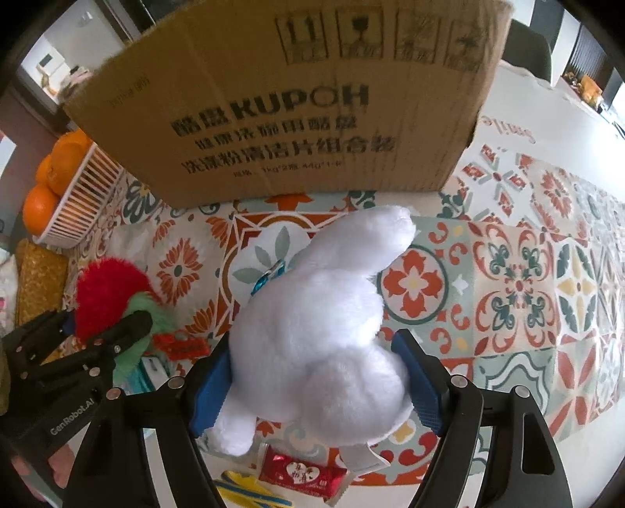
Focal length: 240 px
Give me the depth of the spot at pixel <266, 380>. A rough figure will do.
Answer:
0.09 metres.
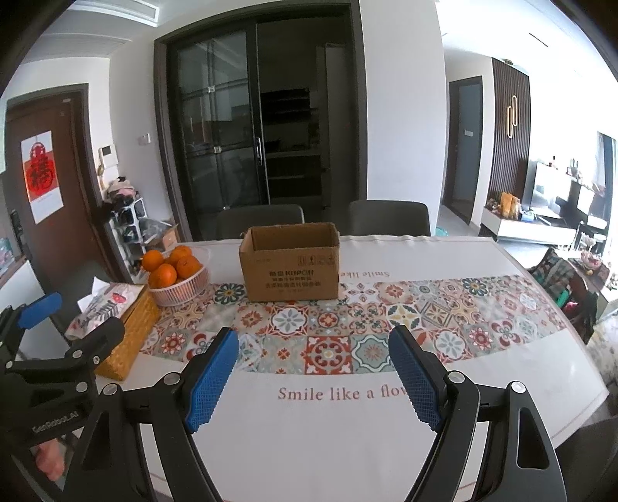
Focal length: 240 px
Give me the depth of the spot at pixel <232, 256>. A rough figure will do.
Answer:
0.82 metres.
